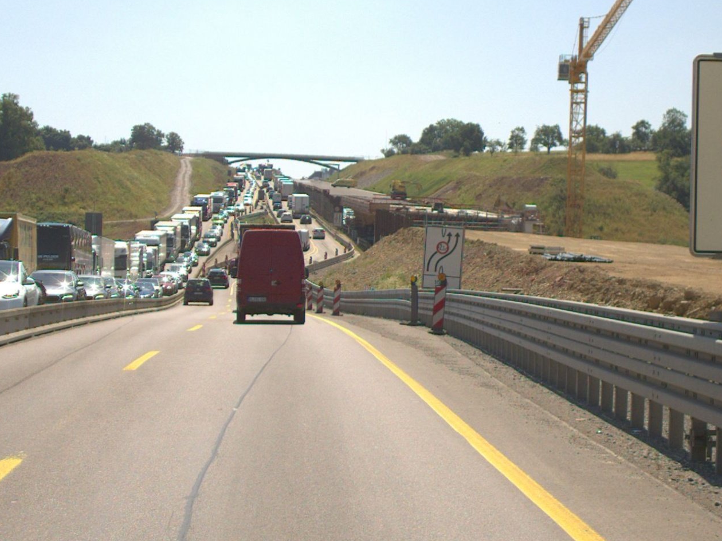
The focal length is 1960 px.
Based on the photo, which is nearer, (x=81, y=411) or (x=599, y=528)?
(x=599, y=528)

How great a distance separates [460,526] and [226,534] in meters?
1.42

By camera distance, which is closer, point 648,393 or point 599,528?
point 599,528

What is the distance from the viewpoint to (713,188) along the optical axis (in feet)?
51.9

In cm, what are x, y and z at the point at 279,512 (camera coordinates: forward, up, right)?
(1182, -145, -49)

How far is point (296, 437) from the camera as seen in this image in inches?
662

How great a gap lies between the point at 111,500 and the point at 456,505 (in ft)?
7.21

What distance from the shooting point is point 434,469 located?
14470 mm

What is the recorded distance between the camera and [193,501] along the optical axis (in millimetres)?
12300

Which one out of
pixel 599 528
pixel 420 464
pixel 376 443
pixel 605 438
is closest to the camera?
pixel 599 528

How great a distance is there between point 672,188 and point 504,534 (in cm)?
545

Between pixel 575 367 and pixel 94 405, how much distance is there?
8025mm

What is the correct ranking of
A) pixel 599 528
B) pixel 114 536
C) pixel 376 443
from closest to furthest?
pixel 114 536, pixel 599 528, pixel 376 443

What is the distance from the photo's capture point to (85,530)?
11054 mm

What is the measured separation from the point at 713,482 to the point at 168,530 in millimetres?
5278

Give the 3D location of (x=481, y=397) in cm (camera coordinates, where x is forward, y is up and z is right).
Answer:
(2258, -144, 138)

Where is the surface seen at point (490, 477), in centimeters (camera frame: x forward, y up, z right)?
(1421, -149, 93)

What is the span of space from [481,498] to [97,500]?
8.20 ft

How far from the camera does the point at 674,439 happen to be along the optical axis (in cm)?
1787

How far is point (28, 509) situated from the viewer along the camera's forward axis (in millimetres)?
11798

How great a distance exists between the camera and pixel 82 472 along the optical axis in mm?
13777

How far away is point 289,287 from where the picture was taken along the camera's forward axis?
5408cm

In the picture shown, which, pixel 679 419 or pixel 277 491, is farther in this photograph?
pixel 679 419
